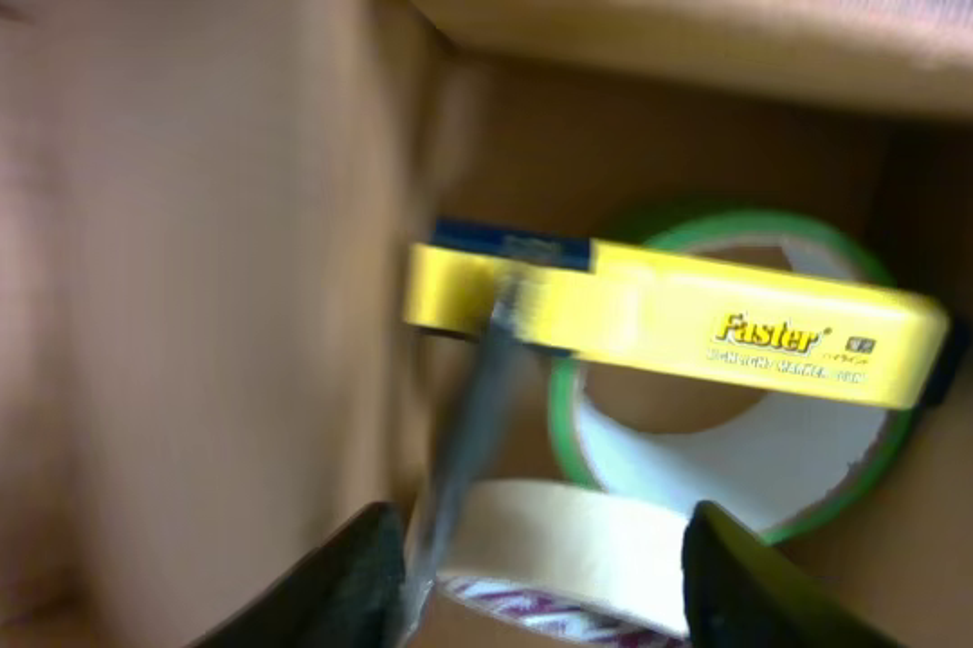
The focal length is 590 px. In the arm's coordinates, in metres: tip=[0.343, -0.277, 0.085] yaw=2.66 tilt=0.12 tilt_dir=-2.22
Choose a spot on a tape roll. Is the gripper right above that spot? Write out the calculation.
Tape roll: pixel (786, 461)
Where the gripper would land: (545, 414)
Offset right in the picture ≈ 0.066 m
Offset up in the picture ≈ -0.024 m
Picture right, in the arm's axes = (cos(yaw), sin(yaw)) = (cos(2.66), sin(2.66)) = (-0.886, 0.463)
Picture up, in the arm's axes = (-sin(yaw), cos(yaw)) = (-0.463, -0.886)
Move = offset right × picture right + offset up × picture up = 0.066 × (-0.886, 0.463) + (-0.024) × (-0.463, -0.886) = (-0.047, 0.052) m
New position = tip + move = (0.343, -0.277) + (-0.047, 0.052) = (0.296, -0.225) m
Distance to move = √((-0.047)² + 0.052²) = 0.070 m
Lined up (within 0.02 m)? 0.070 ≥ 0.02, so no
